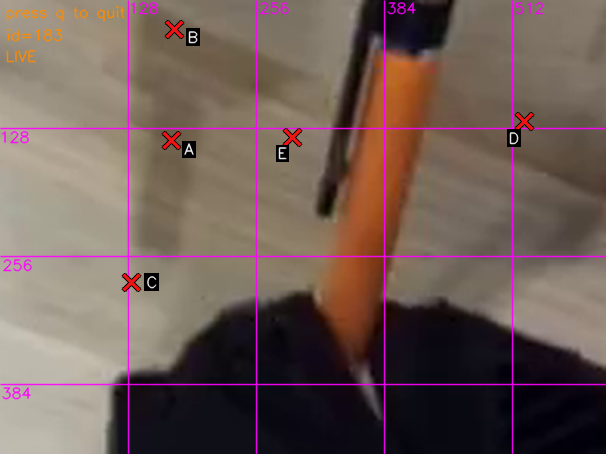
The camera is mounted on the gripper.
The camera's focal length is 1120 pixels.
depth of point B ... 24.4 centimetres
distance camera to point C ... 27.7 centimetres
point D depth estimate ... 26.5 centimetres
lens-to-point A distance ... 25.8 centimetres
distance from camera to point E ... 26.0 centimetres
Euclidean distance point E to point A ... 2.7 centimetres
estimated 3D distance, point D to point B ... 8.1 centimetres
